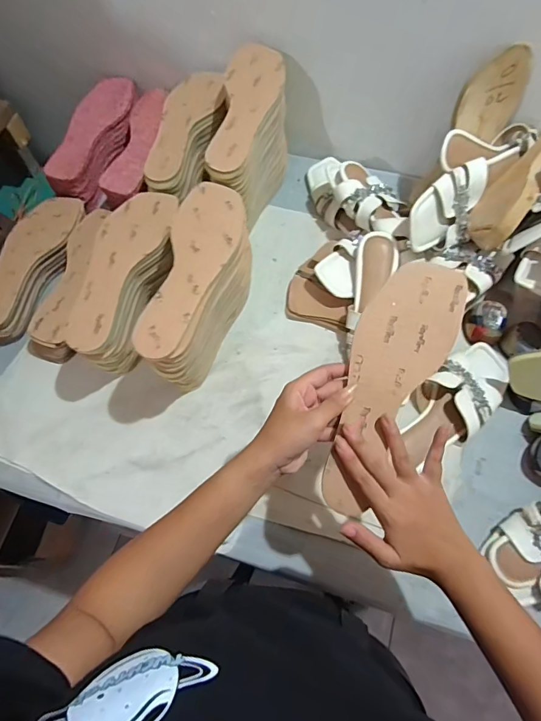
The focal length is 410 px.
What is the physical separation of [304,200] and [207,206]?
28.8cm

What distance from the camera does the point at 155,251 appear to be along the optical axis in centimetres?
52.7

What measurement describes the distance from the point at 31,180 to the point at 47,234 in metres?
0.452

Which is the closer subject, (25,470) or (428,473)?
(428,473)

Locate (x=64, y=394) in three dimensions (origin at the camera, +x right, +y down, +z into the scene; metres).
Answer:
(-0.296, 0.048, 0.596)

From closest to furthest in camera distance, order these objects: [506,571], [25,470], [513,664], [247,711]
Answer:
[247,711]
[513,664]
[506,571]
[25,470]

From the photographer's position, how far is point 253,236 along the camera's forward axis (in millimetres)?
704

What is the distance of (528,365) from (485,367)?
63mm

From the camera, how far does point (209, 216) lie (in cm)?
49.8

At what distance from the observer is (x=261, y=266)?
0.685 metres

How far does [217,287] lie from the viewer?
0.482 metres

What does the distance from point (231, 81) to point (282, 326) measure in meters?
0.353

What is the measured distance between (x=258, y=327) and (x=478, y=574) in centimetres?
42.0

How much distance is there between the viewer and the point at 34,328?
590mm

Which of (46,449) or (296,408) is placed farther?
(46,449)

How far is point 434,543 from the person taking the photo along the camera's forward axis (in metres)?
0.356

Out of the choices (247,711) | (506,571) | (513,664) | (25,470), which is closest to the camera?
(247,711)

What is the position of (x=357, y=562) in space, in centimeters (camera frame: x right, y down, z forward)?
(10.6, 24.6, 50.6)

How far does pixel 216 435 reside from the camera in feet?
1.860

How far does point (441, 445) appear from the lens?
38.0 cm

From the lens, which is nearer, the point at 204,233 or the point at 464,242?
the point at 204,233

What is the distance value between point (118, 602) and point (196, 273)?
0.321 metres

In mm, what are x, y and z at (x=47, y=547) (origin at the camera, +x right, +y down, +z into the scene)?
(-585, 489, 1085)
